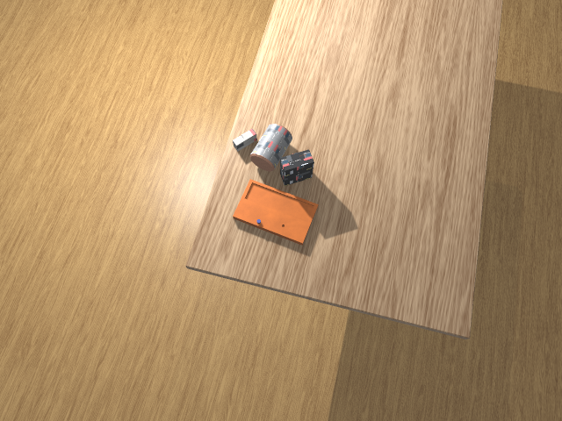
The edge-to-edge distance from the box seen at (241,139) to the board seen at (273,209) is 9.8 cm.
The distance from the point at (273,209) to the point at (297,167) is 12.9 cm.
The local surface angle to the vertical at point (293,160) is 90 degrees.
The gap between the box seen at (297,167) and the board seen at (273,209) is 2.2 cm.
